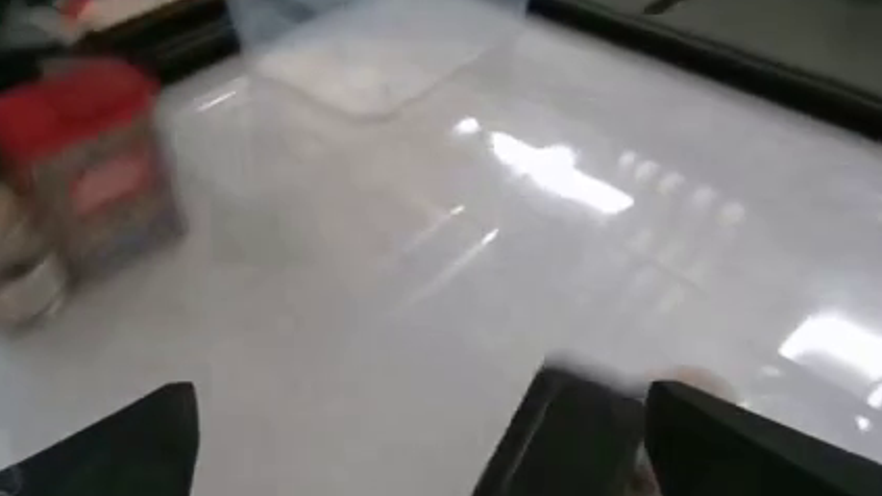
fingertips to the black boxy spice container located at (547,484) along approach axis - 4.8 cm
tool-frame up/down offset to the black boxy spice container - Down: 4.7 cm
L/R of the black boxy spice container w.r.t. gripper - Right
